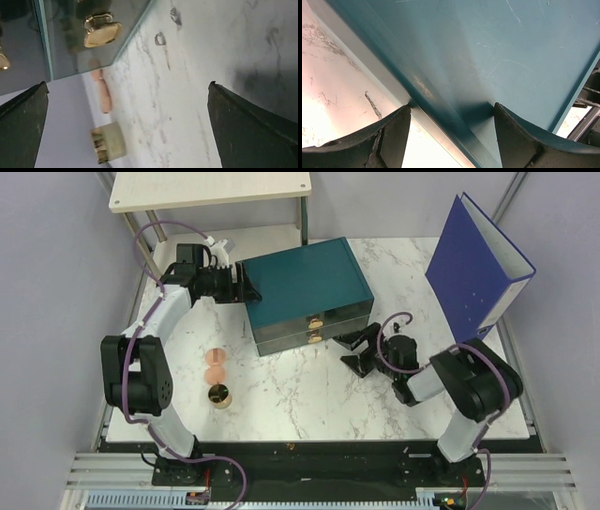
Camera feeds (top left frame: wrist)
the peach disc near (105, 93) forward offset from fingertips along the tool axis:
0.171 metres
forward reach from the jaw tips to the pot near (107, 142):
0.097 metres
